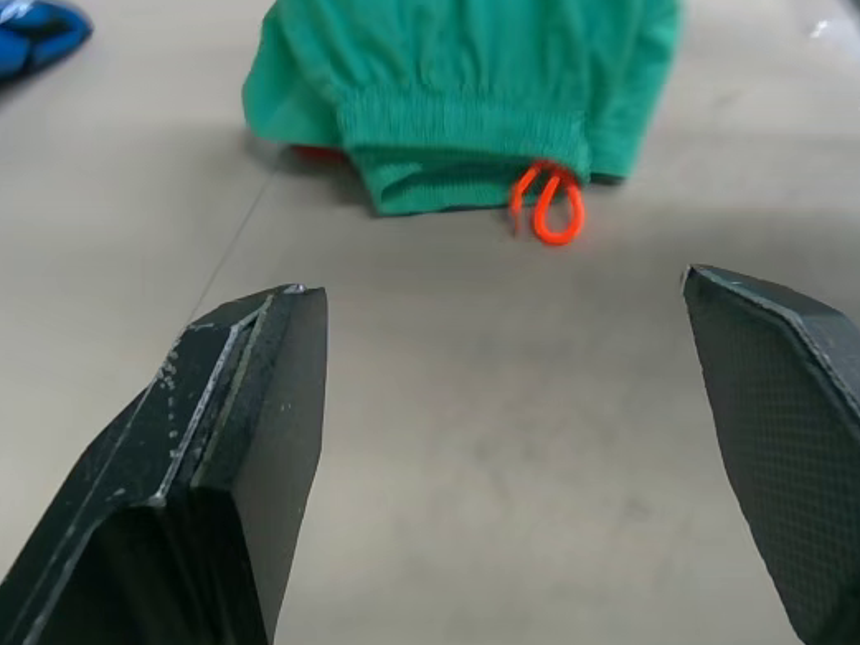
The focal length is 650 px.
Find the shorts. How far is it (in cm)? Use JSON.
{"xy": [471, 20], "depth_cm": 32.6}
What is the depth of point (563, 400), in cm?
25.8
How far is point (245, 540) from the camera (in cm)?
6.0
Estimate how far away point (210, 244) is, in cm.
37.2
